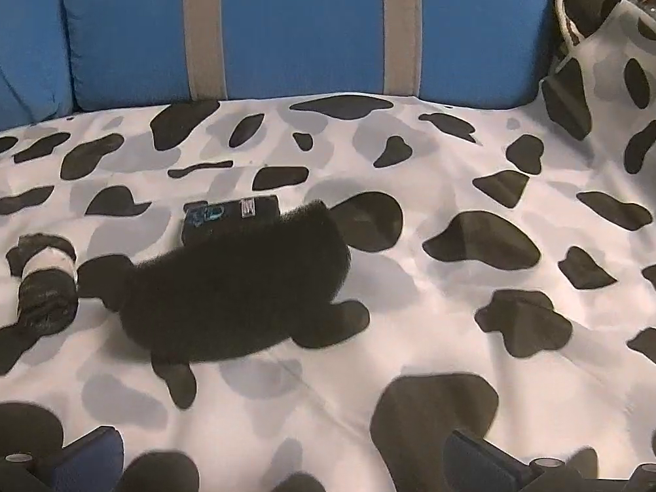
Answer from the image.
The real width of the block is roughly 74 mm.
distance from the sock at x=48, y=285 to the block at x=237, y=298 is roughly 138 mm
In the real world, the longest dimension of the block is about 131 mm.
